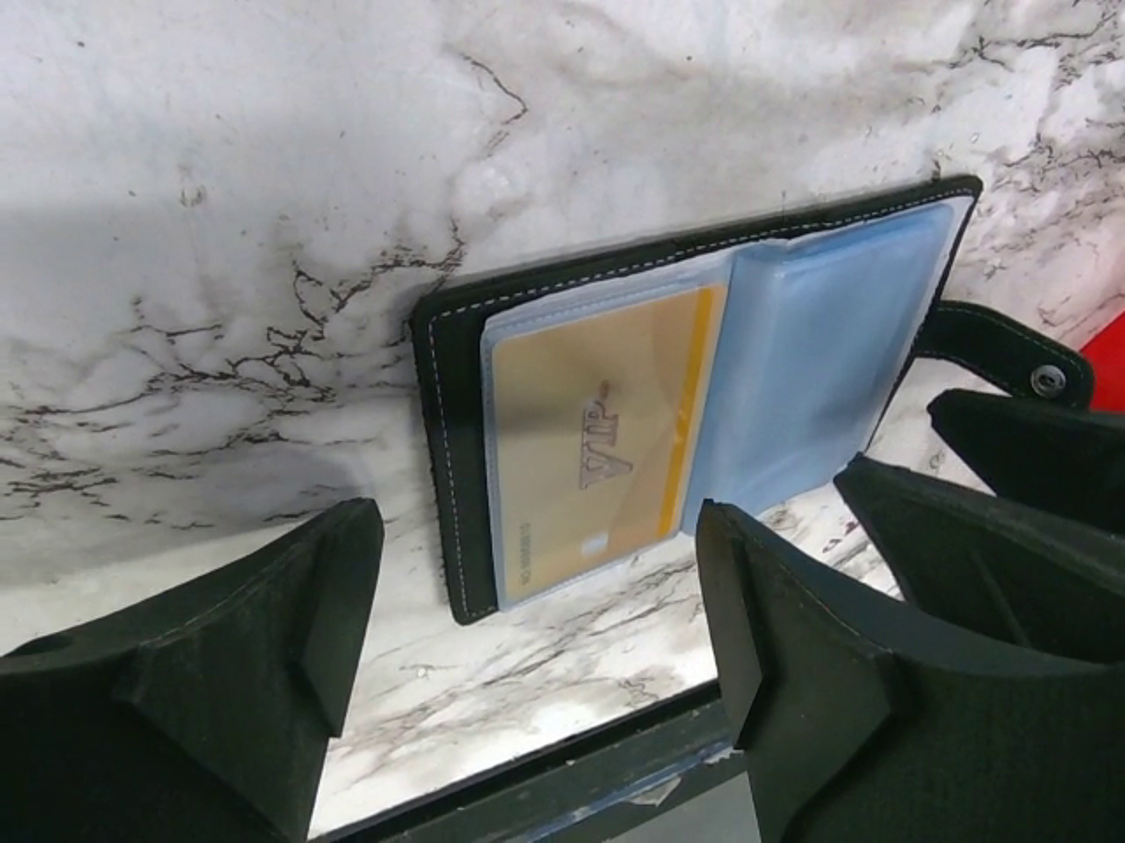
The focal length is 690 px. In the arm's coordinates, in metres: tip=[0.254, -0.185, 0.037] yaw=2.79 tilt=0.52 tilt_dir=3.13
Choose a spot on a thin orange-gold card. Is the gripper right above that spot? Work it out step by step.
Thin orange-gold card: pixel (600, 394)
Where the gripper would land: (509, 475)
Error right in the image ≈ 0.023 m
Error up in the image ≈ 0.016 m
Image right, in the arm's axes = (cos(yaw), sin(yaw)) = (cos(2.79), sin(2.79)) = (-0.939, 0.344)
Image up, in the arm's axes = (-sin(yaw), cos(yaw)) = (-0.344, -0.939)
Move = error right × image right + error up × image up = 0.023 × (-0.939, 0.344) + 0.016 × (-0.344, -0.939) = (-0.027, -0.007) m
Target = tip + move = (0.254, -0.185) + (-0.027, -0.007) = (0.227, -0.192) m
Distance to move = √((-0.027)² + (-0.007)²) = 0.028 m
Lined up (within 0.02 m)? 0.028 ≥ 0.02, so no
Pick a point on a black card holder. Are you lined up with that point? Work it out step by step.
Black card holder: pixel (1022, 360)
Where the gripper would land: (509, 475)
Error right in the image ≈ 0.155 m
Error up in the image ≈ -0.004 m
Image right, in the arm's axes = (cos(yaw), sin(yaw)) = (cos(2.79), sin(2.79)) = (-0.939, 0.344)
Image up, in the arm's axes = (-sin(yaw), cos(yaw)) = (-0.344, -0.939)
Move = error right × image right + error up × image up = 0.155 × (-0.939, 0.344) + (-0.004) × (-0.344, -0.939) = (-0.144, 0.057) m
Target = tip + move = (0.254, -0.185) + (-0.144, 0.057) = (0.110, -0.128) m
Distance to move = √((-0.144)² + 0.057²) = 0.155 m
Lined up (within 0.02 m)? 0.155 ≥ 0.02, so no
